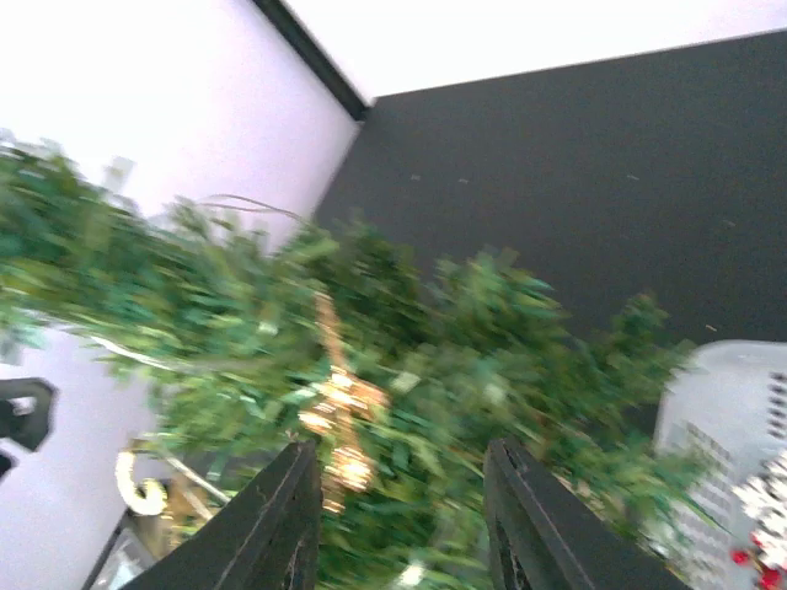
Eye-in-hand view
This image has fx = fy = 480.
Need the left-right offset of the gold ornament at pixel (348, 393) wrt the fingertips. (Unit: cm) Answer: Left: 1.4 cm.
In the direction the fingers point, how far is the gold ornament at pixel (348, 393) ahead of the jaws? (Unit: cm) Answer: Around 3.5 cm.
